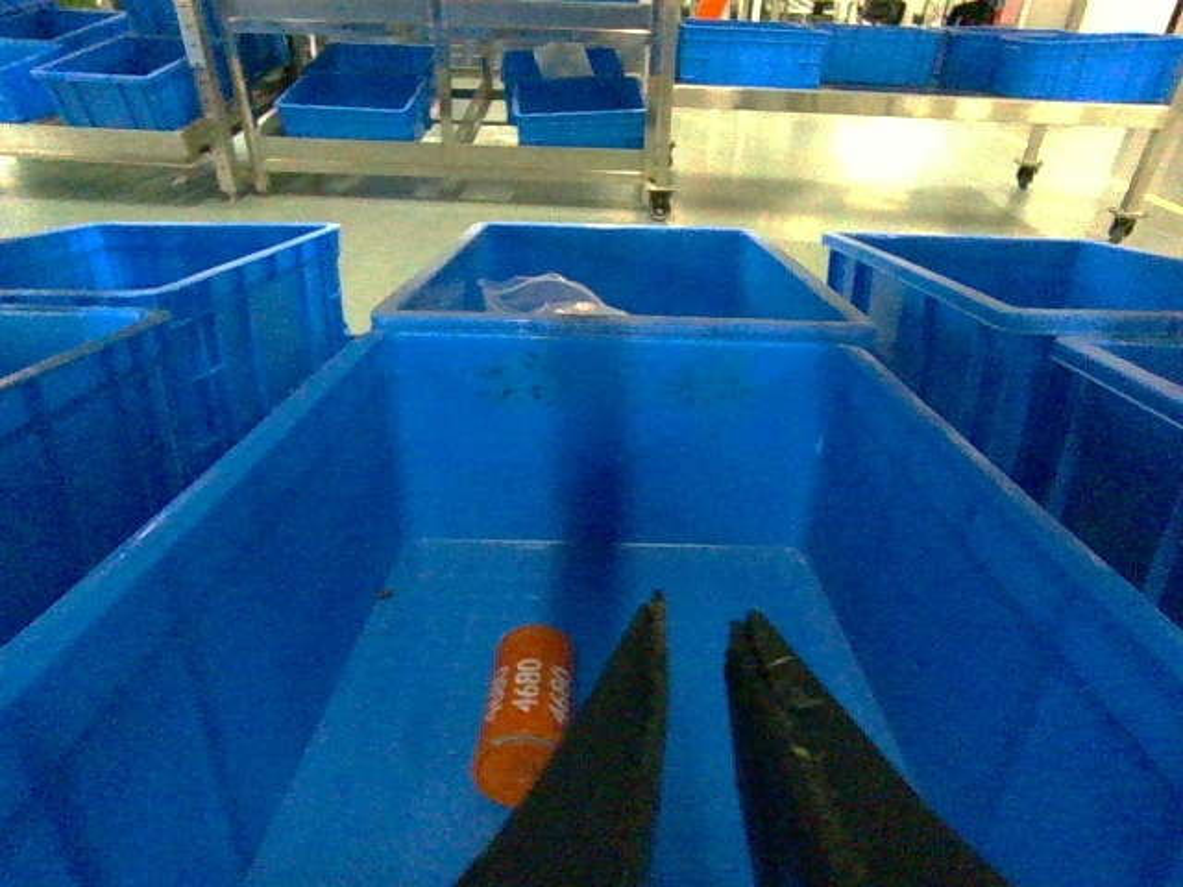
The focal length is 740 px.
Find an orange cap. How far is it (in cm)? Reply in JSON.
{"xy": [522, 710], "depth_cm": 34.1}
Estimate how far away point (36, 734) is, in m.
0.183
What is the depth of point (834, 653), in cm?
44.2
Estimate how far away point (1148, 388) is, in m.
0.419
